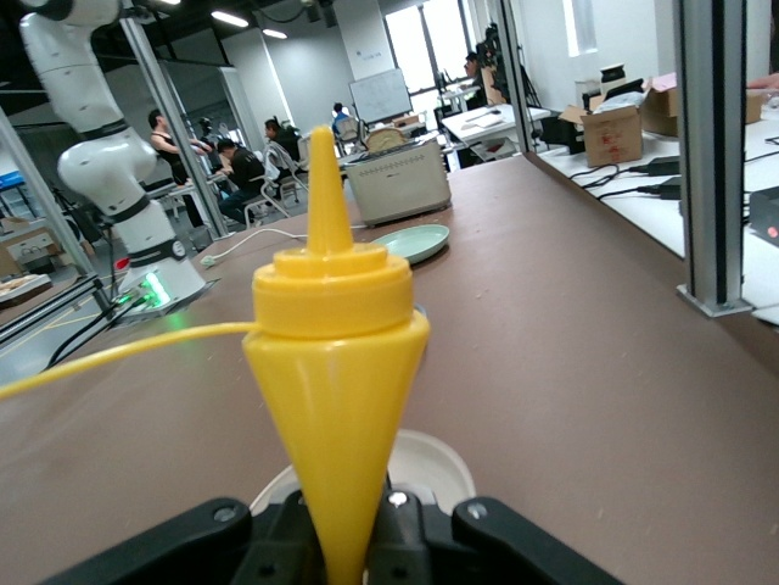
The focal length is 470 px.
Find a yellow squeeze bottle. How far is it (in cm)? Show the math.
Pixel: (334, 354)
Edge pixels: (250, 334), (411, 378)
Span in the image = √((411 − 250)² + (378 − 334)²) = 167 px
True span ≈ 4.0 cm
Depth = focal length × true span ÷ span in the image = 470 × 4.0 ÷ 167 = 11.3 cm
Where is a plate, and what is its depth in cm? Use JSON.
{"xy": [409, 238], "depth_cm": 104.0}
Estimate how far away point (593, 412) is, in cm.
42.6
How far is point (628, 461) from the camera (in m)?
0.367
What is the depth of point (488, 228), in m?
0.995
